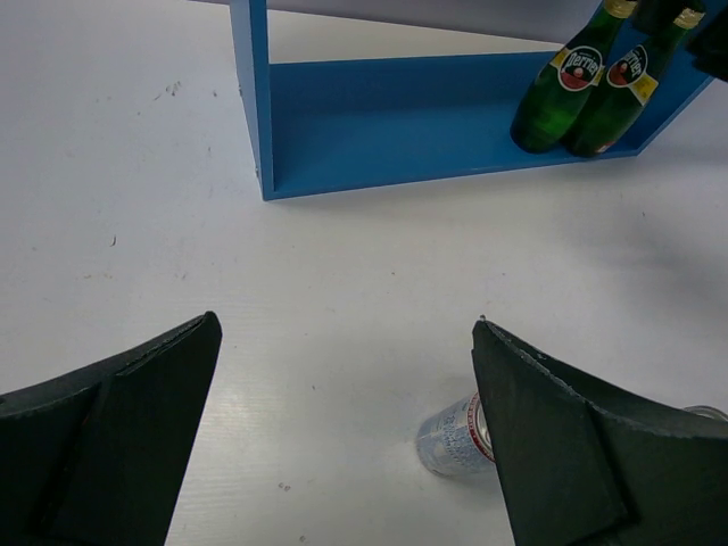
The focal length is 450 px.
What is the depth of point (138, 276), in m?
0.42
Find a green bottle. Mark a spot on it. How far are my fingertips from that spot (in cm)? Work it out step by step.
Where the fingertips would meet: pixel (344, 328), depth ≈ 14.9 cm
Green bottle: pixel (557, 96), depth ≈ 48.6 cm
Ahead = object depth - fingertip depth = 48.6 - 14.9 = 33.7 cm
Right of the fingertips ≈ 22.1 cm
Down from the fingertips ≈ -21.6 cm
Total distance = √(ahead² + right² + down²) = √(33.7² + 22.1² + (-21.6)²) = 45.7 cm
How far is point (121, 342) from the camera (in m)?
0.39
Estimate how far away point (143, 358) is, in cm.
10.3
